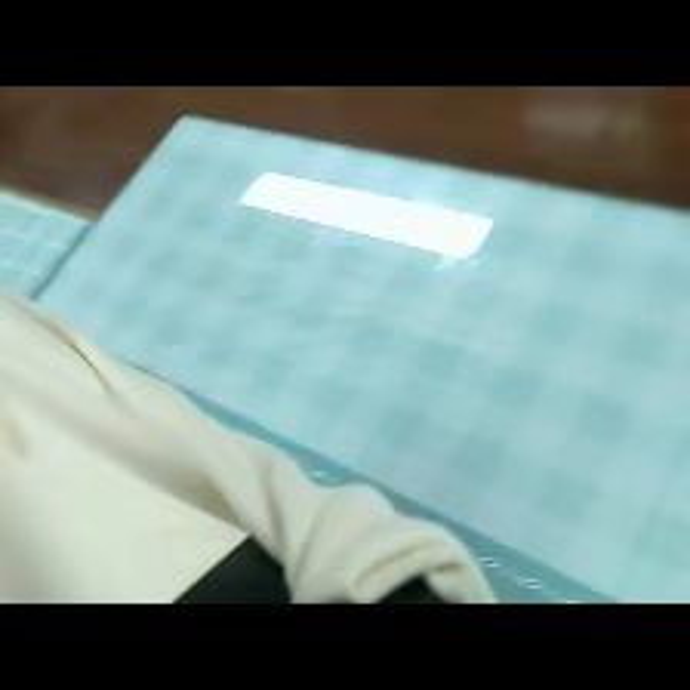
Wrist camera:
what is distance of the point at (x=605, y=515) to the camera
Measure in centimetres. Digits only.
54.5

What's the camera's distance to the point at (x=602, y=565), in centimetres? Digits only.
52.9

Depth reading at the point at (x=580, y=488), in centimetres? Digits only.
56.2

